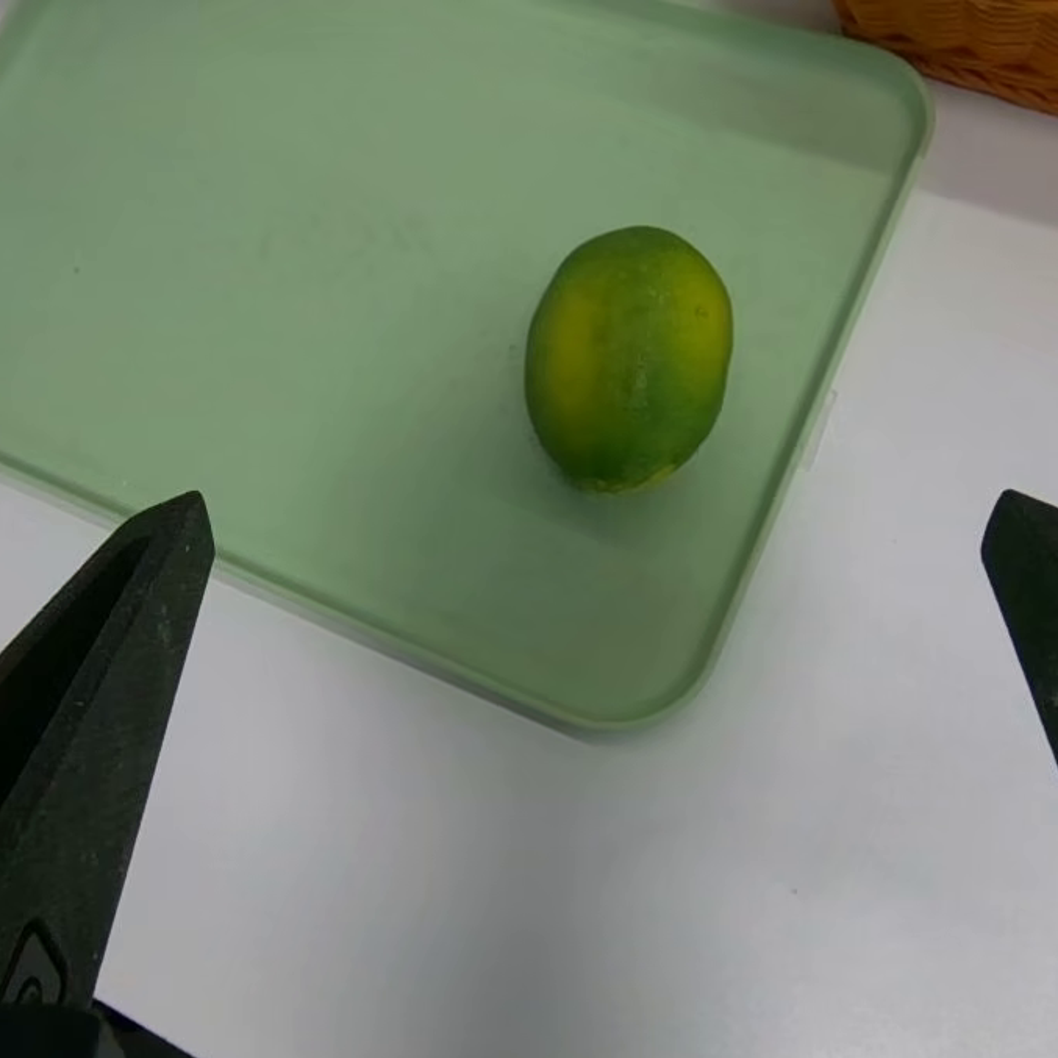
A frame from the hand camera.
the lime measured width (centimeters) = 6.1
nearer of the tray and the lime = lime
